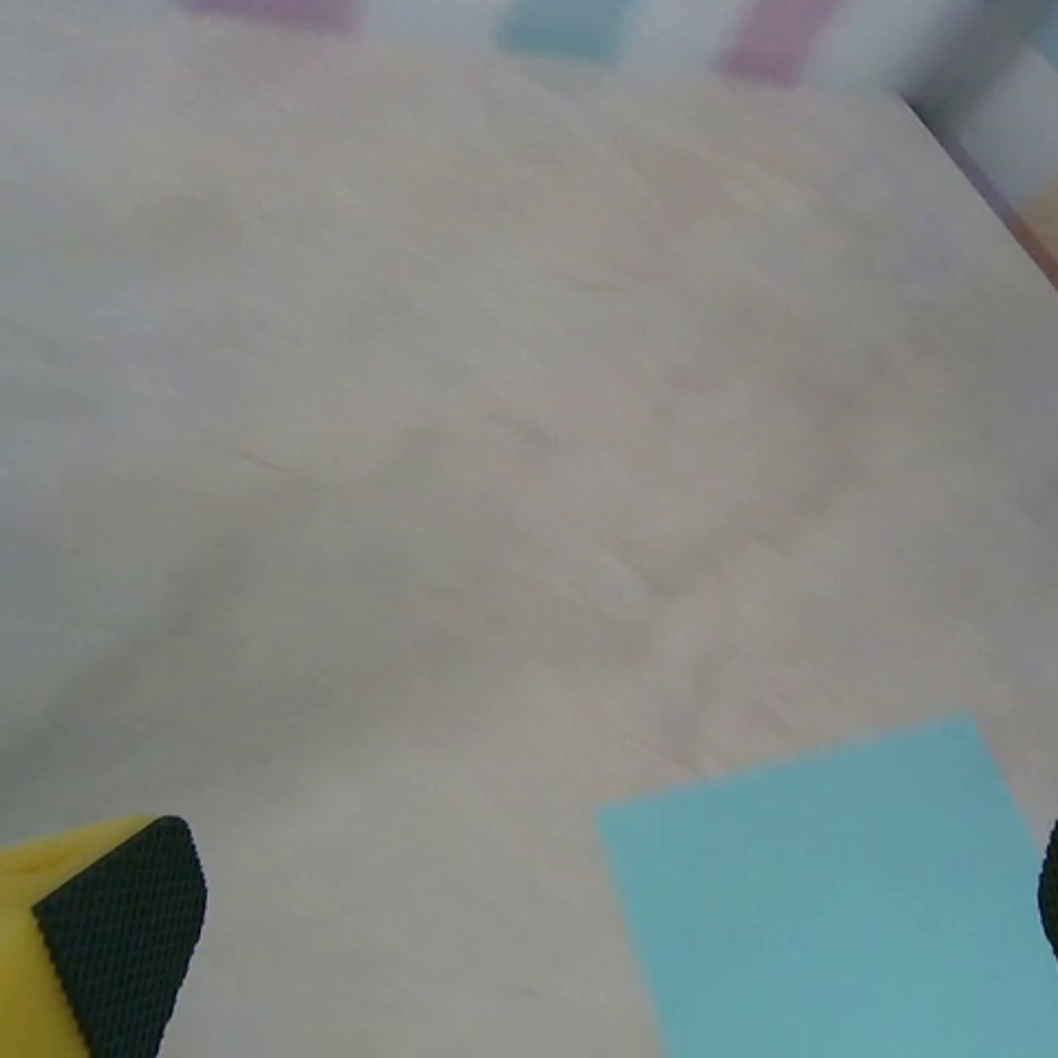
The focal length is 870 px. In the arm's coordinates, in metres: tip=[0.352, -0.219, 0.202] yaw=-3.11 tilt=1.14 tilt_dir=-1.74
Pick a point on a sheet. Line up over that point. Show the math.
Sheet: at (845, 893)
Where the gripper would land: (336, 1044)
Error right in the picture ≈ 0.169 m
Error up in the picture ≈ 0.055 m
Picture right, in the arm's axes = (cos(yaw), sin(yaw)) = (cos(-3.11), sin(-3.11)) = (-1.000, -0.032)
Picture up, in the arm's axes = (-sin(yaw), cos(yaw)) = (0.032, -1.000)
Move = error right × picture right + error up × picture up = 0.169 × (-1.000, -0.032) + 0.055 × (0.032, -1.000) = (-0.167, -0.060) m
Target = tip + move = (0.352, -0.219) + (-0.167, -0.060) = (0.185, -0.279) m
Length of the move = √((-0.167)² + (-0.060)²) = 0.177 m
Lined up before moving (within 0.02 m)? 0.177 ≥ 0.02, so no
